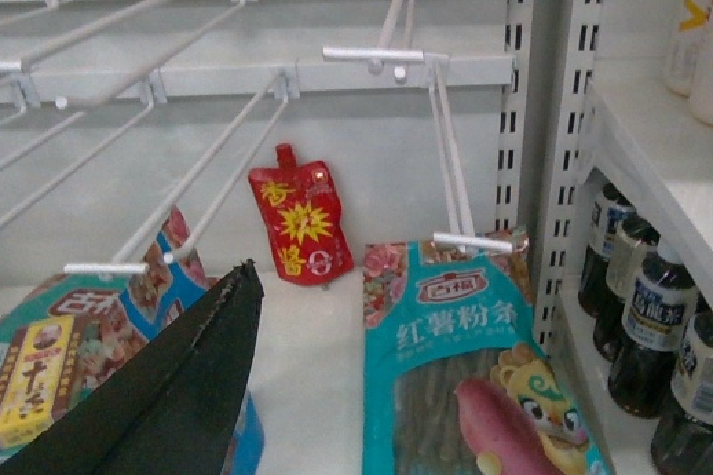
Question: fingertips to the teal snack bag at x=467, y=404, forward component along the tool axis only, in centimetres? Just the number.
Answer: 22

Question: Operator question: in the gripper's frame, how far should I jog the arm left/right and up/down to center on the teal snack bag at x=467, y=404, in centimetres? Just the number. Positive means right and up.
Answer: [2, -34]

